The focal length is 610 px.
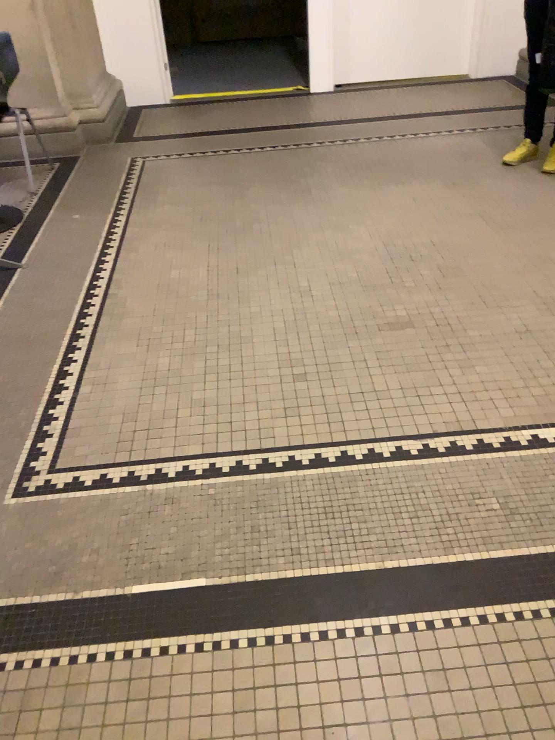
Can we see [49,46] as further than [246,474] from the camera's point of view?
Yes

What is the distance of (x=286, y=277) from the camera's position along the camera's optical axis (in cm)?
266

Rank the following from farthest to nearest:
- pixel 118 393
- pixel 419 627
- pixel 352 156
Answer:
pixel 352 156 → pixel 118 393 → pixel 419 627

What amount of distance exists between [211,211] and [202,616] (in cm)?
237

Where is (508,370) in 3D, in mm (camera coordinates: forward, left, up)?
(2051, -780, -27)

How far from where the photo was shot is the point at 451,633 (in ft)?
4.32

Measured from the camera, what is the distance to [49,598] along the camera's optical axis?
4.77 feet

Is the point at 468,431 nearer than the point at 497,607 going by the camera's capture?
No

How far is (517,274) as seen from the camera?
2561 millimetres

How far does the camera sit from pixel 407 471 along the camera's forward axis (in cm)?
172

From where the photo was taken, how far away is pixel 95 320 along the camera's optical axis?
2.47 metres

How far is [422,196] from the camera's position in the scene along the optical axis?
10.8 ft

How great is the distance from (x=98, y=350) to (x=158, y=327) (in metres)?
0.25

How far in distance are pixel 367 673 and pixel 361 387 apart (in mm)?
951

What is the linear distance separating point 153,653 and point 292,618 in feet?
1.02

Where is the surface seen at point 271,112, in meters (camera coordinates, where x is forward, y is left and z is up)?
(4.85, 0.04, 1.98)

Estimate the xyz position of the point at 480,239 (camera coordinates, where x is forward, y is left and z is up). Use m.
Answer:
(2.84, -0.94, 0.57)

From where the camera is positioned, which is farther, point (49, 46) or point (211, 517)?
point (49, 46)

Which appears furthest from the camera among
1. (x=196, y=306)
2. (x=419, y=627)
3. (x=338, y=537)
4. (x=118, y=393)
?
(x=196, y=306)

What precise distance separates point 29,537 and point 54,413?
502 millimetres

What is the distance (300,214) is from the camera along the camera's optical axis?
3.19 metres

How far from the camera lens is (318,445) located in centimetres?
183

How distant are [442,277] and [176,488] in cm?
148
